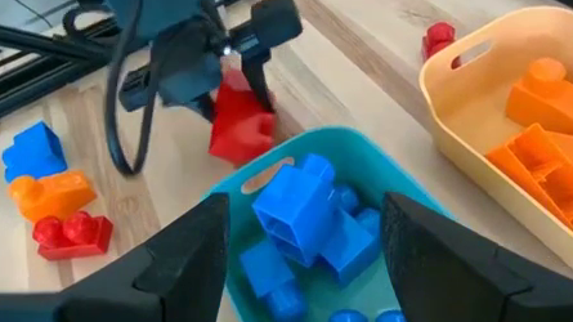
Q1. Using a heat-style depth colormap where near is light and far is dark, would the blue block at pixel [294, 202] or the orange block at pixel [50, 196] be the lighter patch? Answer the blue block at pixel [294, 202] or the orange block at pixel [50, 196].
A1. The blue block

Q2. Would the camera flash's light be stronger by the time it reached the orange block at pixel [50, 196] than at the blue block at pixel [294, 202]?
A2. No

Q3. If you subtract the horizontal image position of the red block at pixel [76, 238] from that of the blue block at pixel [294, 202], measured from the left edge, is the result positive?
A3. Yes

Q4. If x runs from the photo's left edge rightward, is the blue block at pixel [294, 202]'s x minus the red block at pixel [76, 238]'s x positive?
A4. Yes

